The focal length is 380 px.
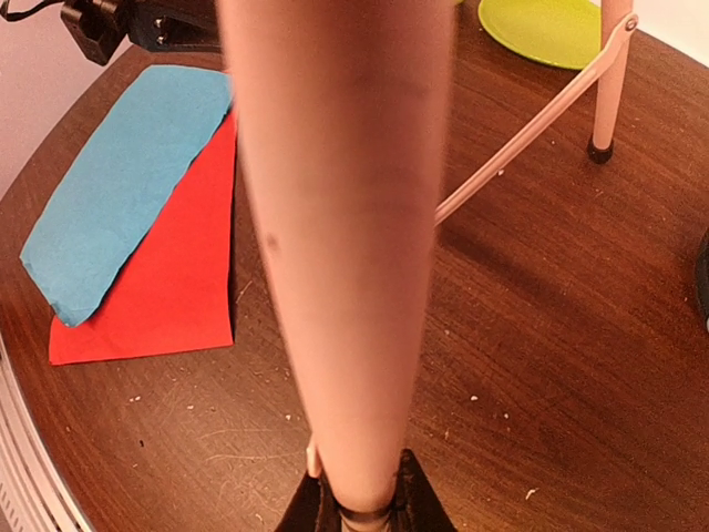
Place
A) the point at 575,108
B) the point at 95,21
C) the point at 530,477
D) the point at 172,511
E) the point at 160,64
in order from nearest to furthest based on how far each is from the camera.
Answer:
the point at 95,21 → the point at 530,477 → the point at 172,511 → the point at 575,108 → the point at 160,64

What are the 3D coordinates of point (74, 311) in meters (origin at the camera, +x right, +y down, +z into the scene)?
(-0.253, 0.043, 0.265)

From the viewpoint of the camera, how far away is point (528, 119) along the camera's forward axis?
0.847 feet

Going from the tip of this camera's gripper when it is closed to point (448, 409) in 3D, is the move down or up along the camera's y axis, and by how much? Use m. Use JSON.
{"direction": "down", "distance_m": 0.027}

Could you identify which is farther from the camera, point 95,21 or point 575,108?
point 575,108

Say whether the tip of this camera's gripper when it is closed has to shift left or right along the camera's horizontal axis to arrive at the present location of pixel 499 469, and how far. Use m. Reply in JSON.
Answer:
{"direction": "right", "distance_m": 0.075}

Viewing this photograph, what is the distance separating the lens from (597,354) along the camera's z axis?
0.619ft

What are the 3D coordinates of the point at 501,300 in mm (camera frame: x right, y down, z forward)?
(84, 22, 213)

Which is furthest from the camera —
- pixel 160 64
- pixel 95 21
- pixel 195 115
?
pixel 160 64

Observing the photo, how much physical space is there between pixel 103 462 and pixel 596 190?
16.60 inches

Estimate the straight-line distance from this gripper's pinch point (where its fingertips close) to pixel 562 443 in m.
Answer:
0.148

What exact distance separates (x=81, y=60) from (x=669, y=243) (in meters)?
0.763

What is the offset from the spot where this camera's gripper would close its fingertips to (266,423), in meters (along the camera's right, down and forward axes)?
(-0.059, 0.044, 0.119)

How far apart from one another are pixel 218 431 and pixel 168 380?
0.178 feet

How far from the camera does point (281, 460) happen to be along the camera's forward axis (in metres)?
0.201

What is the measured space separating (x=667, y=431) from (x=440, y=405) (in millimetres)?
150

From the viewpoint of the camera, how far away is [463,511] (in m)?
0.172

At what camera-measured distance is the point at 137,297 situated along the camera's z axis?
0.261 metres

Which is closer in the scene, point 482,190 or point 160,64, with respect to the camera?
point 482,190

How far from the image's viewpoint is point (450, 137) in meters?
0.263

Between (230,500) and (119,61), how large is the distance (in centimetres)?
60.0

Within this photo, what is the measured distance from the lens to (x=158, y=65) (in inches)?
15.42

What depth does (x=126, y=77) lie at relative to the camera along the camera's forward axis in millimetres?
410

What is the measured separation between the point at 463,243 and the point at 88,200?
367mm

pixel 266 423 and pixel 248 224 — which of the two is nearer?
pixel 266 423

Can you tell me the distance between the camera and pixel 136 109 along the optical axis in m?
0.364

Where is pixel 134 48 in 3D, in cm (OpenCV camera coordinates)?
(-35.1, -33.5, 44.6)
